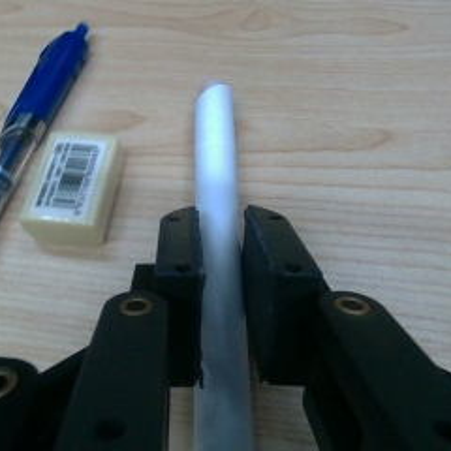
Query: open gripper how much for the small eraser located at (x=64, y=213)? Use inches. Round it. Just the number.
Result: 1
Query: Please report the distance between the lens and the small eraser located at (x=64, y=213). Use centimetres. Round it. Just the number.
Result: 11
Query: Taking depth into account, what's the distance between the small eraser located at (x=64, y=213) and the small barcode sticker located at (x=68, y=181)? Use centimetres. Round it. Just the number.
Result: 1
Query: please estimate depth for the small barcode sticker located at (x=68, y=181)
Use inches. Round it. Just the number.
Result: 5
